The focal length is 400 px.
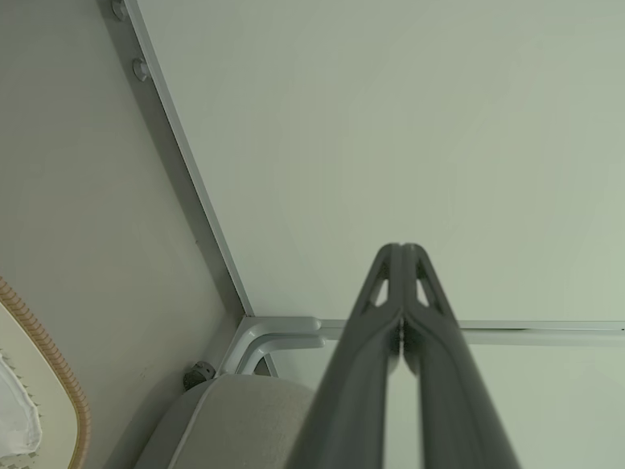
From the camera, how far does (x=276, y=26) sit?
22.85 inches

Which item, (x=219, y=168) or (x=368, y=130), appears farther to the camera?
(x=219, y=168)

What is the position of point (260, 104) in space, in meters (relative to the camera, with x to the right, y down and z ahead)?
(-0.081, -0.210, 0.657)

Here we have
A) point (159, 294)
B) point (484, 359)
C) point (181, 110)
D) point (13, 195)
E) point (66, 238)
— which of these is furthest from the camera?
point (484, 359)

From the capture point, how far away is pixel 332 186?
713 mm

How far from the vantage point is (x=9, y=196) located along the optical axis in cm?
53.5

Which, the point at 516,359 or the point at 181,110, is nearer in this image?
the point at 181,110

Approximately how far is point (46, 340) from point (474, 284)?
68.2cm

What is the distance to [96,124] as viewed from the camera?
0.66m

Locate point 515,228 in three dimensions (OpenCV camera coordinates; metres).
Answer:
(0.372, -0.011, 0.670)

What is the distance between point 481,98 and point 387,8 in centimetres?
18.6

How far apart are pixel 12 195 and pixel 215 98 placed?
300 mm

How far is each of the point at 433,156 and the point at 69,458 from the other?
0.60m

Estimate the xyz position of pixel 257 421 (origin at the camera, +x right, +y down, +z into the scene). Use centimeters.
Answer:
(-8.6, 30.1, 65.9)

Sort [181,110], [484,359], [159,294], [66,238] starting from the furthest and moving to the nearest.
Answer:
[484,359], [159,294], [181,110], [66,238]

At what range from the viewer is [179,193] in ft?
2.79

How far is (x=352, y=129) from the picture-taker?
0.64 metres

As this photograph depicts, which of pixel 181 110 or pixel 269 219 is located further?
pixel 269 219

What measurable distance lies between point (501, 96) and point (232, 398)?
0.66 metres

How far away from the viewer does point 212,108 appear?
26.84 inches

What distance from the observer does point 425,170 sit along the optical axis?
2.133 ft

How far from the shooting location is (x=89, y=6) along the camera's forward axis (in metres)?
0.64

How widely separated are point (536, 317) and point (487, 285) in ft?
0.48
